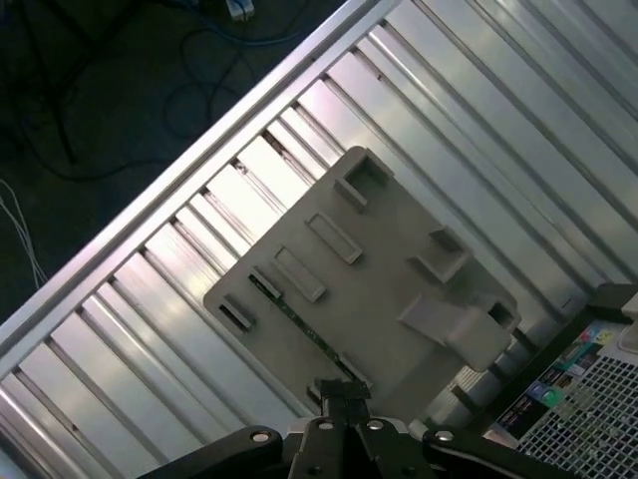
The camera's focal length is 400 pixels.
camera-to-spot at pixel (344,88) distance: 37.8 centimetres
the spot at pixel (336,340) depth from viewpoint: 35.9 centimetres
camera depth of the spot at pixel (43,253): 116.3 centimetres
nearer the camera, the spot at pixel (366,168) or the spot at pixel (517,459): The spot at pixel (517,459)
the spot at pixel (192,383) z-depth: 36.4 centimetres
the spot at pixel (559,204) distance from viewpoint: 37.8 centimetres
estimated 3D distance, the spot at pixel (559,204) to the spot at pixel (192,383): 38.7 centimetres
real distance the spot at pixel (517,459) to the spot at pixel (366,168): 28.6 centimetres
